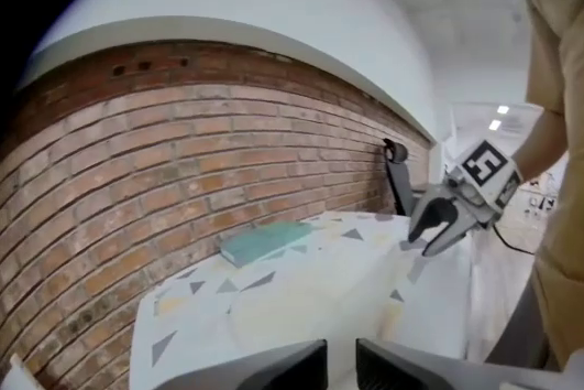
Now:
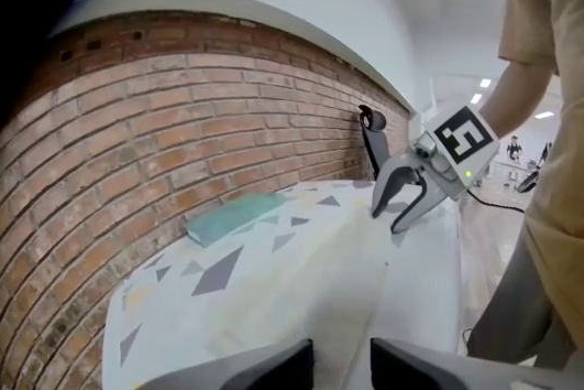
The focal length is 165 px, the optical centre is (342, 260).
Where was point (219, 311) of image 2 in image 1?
[254, 328]
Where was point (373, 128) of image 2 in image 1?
[395, 160]
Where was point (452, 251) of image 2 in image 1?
[463, 289]
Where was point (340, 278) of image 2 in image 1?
[361, 309]
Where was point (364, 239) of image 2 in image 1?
[384, 274]
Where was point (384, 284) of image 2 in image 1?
[399, 317]
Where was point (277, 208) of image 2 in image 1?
[306, 237]
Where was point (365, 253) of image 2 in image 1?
[384, 288]
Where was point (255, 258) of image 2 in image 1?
[286, 283]
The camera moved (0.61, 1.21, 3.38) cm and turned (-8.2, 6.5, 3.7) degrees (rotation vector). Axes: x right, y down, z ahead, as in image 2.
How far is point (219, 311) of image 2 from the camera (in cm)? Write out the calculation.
Same point in image 1: (254, 328)
Lens distortion: too large to triangulate
Depth ≈ 16.0 cm
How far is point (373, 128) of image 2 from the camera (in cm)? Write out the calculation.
Same point in image 1: (395, 160)
Lens distortion: too large to triangulate
Depth ≈ 86.3 cm
